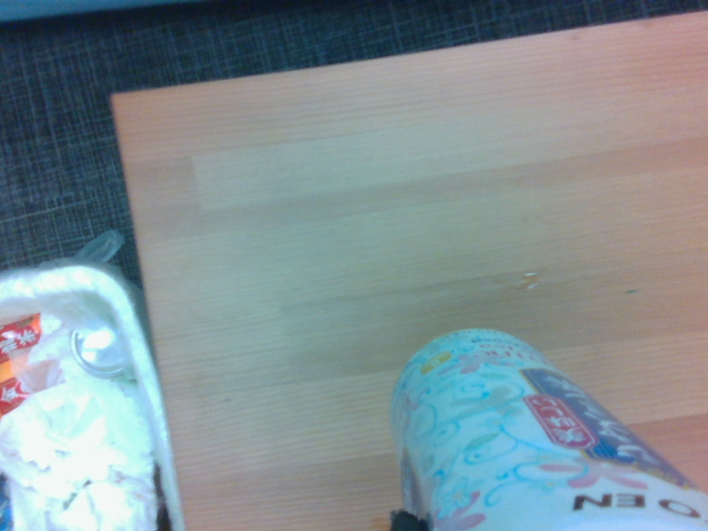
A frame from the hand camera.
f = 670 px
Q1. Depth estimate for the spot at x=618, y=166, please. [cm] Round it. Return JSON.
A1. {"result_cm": 36}

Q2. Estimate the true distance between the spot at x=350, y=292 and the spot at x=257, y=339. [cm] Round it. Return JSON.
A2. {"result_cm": 6}

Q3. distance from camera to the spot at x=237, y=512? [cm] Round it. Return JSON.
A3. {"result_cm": 35}

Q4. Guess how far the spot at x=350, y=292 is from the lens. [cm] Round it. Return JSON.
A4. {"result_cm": 36}

